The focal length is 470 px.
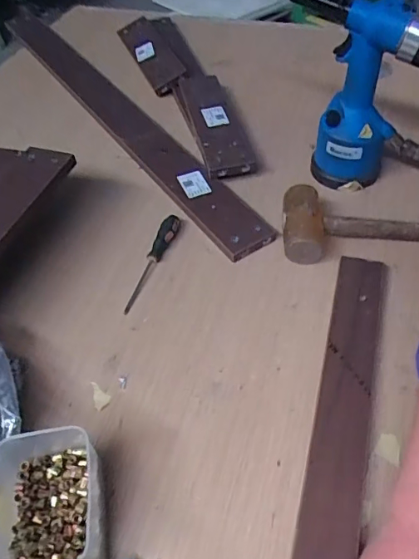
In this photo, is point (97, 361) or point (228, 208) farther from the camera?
point (228, 208)

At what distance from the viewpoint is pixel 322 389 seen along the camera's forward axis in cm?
55.6

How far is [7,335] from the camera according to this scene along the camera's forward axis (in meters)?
0.64

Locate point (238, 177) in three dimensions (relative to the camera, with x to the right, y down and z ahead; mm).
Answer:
(51, -180, 830)

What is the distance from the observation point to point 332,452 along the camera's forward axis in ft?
1.69

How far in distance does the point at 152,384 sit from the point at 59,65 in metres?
0.93

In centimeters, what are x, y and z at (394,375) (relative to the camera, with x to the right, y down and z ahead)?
(22.6, 11.7, 57.0)

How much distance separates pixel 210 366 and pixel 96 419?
153 millimetres

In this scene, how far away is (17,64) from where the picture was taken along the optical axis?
1.11 meters

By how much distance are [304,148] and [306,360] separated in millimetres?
465

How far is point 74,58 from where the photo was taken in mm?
1182

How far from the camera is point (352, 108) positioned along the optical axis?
720 millimetres

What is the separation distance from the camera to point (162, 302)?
674 mm

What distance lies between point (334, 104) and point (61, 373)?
1.852 feet

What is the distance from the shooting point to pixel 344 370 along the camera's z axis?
0.57m

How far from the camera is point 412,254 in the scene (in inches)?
27.48

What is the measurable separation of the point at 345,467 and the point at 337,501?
0.04 m

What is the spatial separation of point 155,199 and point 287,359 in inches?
14.85

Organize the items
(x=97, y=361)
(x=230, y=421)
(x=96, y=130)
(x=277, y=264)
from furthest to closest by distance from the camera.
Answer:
(x=96, y=130) > (x=277, y=264) > (x=97, y=361) > (x=230, y=421)

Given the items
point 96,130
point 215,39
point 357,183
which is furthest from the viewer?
point 215,39

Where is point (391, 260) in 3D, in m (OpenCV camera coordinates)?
(0.268, -0.028, 0.689)

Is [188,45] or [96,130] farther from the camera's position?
[188,45]

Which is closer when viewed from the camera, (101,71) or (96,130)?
(96,130)
